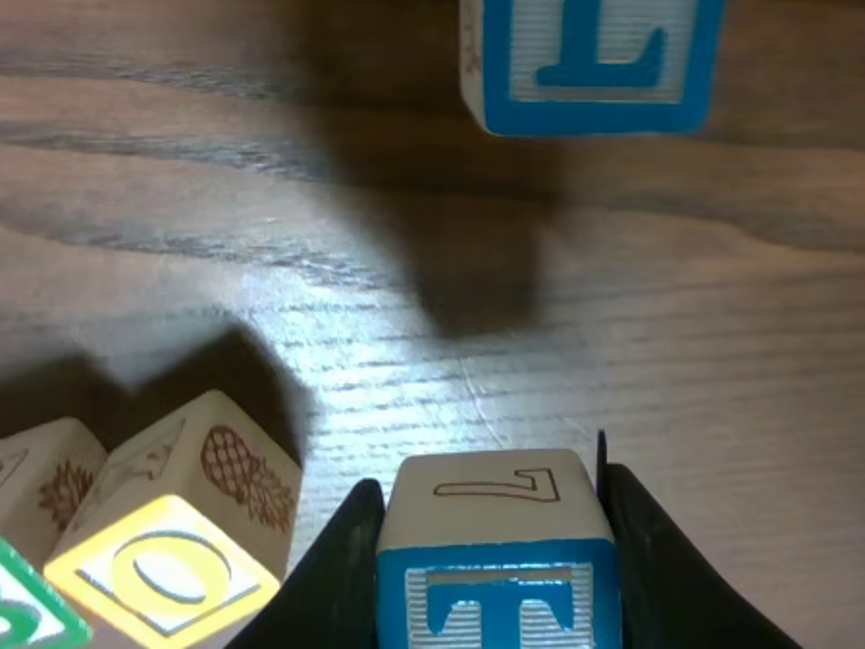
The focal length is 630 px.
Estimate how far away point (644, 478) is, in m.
0.149
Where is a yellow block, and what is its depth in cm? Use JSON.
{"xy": [157, 572], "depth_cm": 10.5}
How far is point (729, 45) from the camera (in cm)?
10.8
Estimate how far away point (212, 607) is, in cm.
11.0
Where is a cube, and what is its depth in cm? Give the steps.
Position in the image: (498, 563)
Edge pixels: (378, 549), (615, 549)
Size in pixels = 615 - 378 = 237 px
Physical size ~ 2.9 cm
Depth = focal length * physical size / size in pixels = 630 * 2.9 / 237 = 7.7 cm
